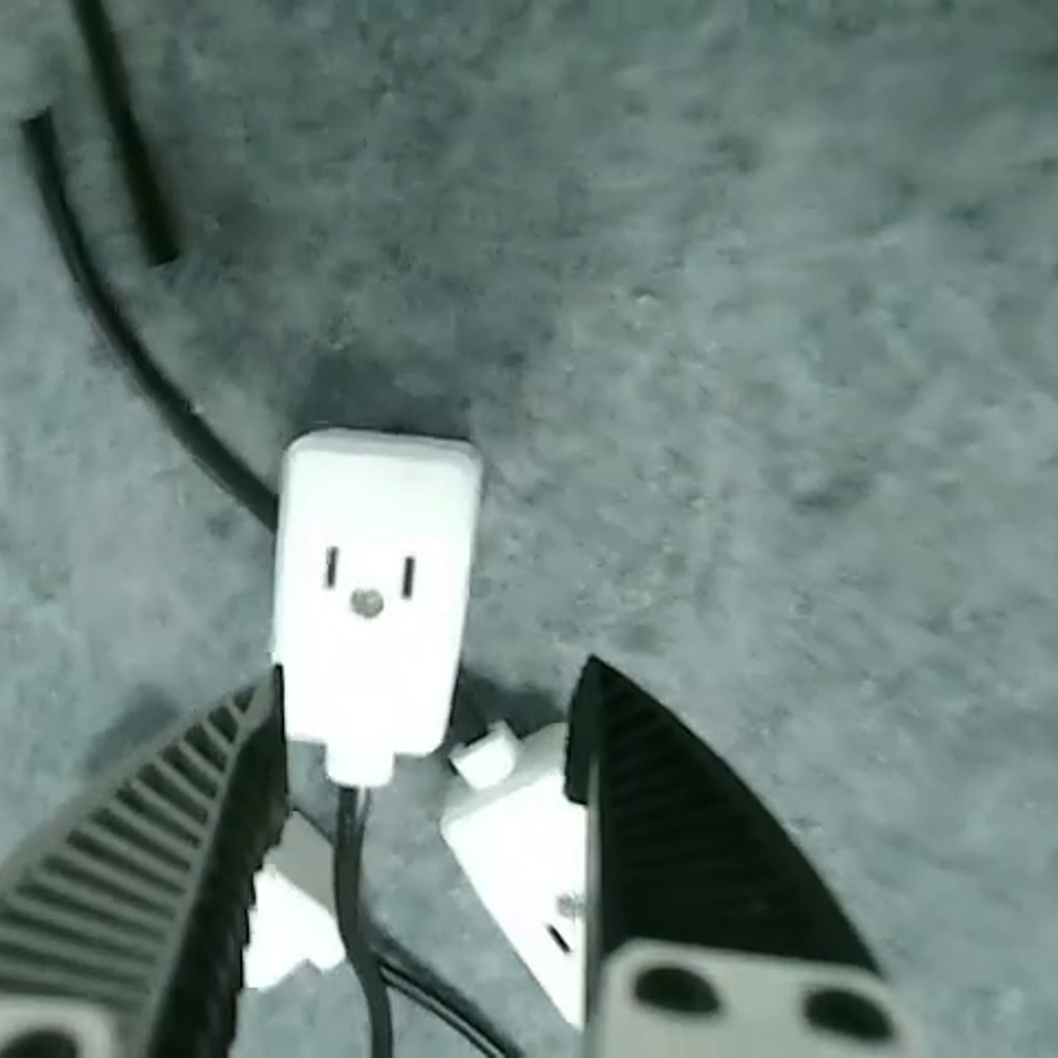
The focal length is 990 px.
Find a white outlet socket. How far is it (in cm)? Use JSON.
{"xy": [373, 578], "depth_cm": 16.1}
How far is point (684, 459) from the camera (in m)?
0.162
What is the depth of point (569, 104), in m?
0.144
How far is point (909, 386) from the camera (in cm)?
15.2
